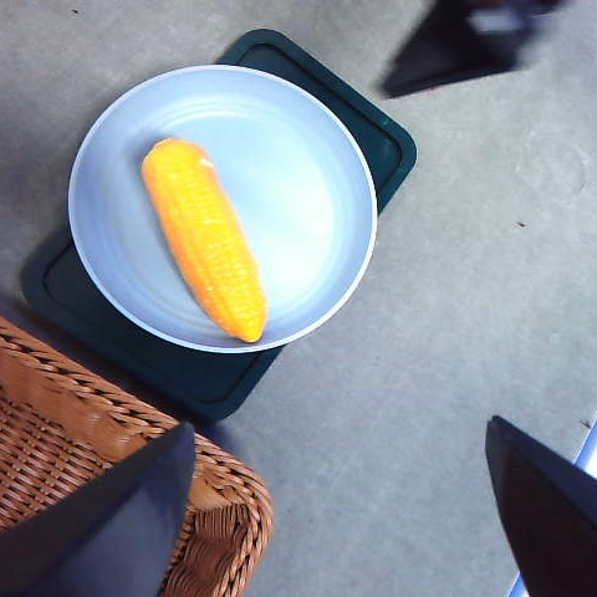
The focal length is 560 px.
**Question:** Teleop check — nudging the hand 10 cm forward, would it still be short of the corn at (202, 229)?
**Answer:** Yep.

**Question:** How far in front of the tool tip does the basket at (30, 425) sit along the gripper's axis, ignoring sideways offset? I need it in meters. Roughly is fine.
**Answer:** Approximately 0.19 m.

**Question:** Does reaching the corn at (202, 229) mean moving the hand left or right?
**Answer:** left

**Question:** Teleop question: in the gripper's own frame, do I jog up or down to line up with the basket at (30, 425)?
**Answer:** It's down.

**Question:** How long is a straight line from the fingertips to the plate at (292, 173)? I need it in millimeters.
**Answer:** That's about 328 mm.

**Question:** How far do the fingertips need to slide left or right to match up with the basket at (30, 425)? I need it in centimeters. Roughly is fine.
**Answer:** Looks like 19 cm left.

